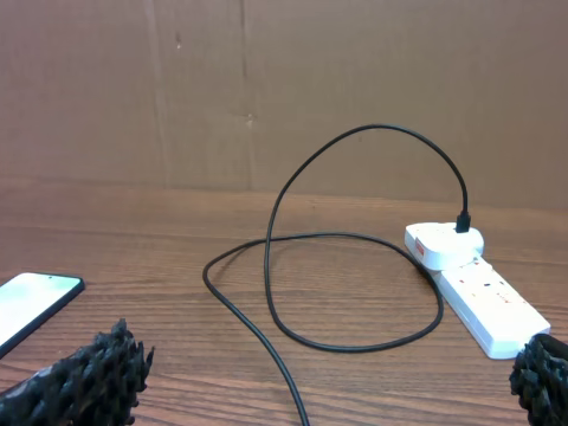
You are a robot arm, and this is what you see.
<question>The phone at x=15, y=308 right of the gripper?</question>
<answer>No</answer>
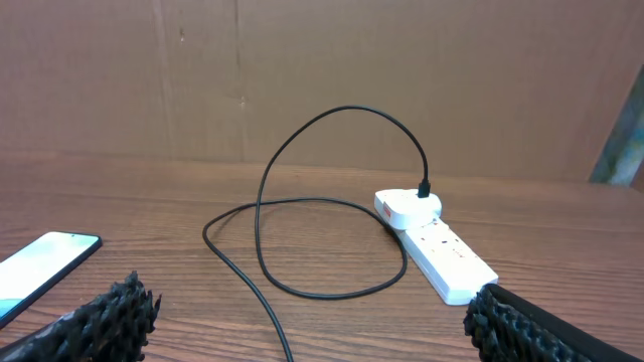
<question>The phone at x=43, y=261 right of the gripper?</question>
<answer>No</answer>
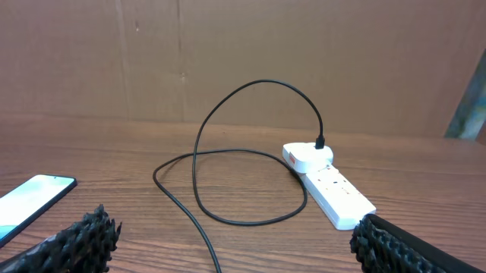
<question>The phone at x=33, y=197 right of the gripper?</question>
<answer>No</answer>
